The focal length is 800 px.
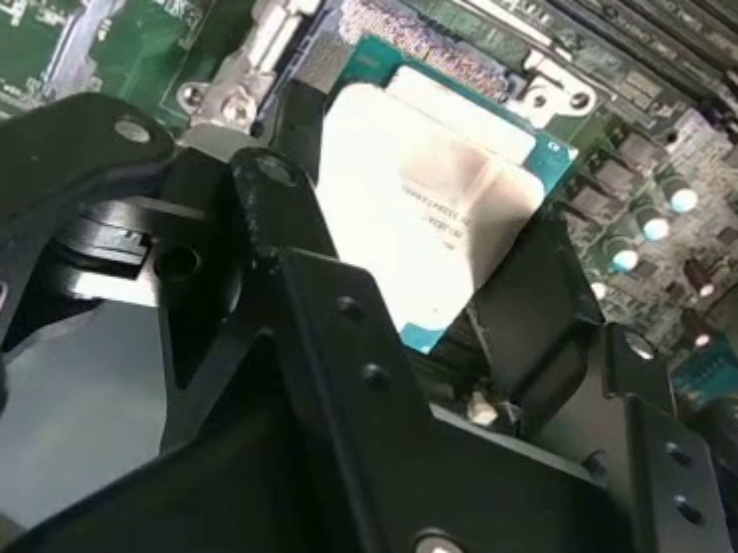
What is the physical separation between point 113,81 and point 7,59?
29 mm

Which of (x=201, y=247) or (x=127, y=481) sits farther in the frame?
(x=201, y=247)

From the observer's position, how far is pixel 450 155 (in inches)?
5.52

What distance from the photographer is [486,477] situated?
86 mm

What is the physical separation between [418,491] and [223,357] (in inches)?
1.43

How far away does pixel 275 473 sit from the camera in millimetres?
74

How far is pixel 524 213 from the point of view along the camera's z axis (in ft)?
0.481

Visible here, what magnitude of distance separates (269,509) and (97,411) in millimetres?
158

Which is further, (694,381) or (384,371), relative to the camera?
(694,381)

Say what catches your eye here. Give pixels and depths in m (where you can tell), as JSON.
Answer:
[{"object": "cpu", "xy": [428, 199], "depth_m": 0.144}, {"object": "open socket", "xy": [416, 51]}]

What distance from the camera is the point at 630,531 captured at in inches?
3.23

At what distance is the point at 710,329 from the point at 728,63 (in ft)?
0.315

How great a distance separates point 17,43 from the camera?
0.213 meters

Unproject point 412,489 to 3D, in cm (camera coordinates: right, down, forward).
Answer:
(0.4, 1.8, 6.9)

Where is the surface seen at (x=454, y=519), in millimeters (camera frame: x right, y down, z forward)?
(7, 21, 68)

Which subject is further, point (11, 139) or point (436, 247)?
point (436, 247)

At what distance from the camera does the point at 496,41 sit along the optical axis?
0.216 m

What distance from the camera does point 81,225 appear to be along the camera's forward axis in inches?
3.94
